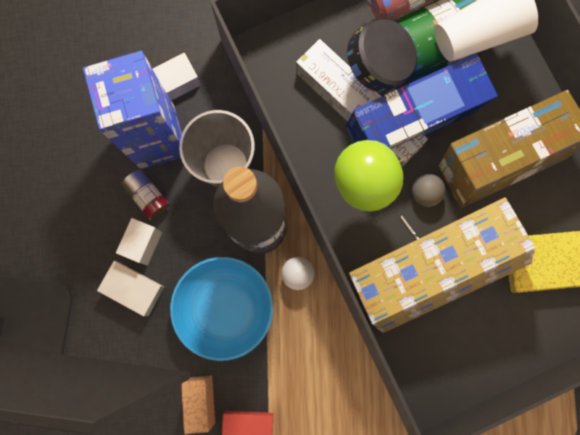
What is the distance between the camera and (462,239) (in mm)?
795

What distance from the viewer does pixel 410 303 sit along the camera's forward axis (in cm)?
79.0

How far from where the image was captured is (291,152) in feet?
3.018

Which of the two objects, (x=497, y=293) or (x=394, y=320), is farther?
(x=497, y=293)

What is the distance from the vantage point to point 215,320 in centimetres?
88.7

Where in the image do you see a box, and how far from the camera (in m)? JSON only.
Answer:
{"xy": [198, 404], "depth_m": 0.809}

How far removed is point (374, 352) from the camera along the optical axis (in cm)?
80.9

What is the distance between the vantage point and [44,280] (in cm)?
89.3

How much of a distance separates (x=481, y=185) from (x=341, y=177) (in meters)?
0.175

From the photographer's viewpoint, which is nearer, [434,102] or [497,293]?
[434,102]

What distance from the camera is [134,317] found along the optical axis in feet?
2.930

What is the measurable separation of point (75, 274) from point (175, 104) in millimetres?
270

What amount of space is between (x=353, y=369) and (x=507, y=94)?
1.415 feet

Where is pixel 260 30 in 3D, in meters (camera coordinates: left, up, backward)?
(0.041, 0.264, -0.946)

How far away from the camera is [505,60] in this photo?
36.84 inches

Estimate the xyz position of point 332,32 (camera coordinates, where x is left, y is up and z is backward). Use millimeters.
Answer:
(-60, 259, -945)

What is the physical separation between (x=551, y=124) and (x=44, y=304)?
68.6 cm

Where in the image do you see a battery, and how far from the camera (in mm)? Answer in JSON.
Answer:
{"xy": [145, 194], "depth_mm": 884}

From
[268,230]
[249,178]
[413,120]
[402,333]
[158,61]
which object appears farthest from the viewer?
[158,61]
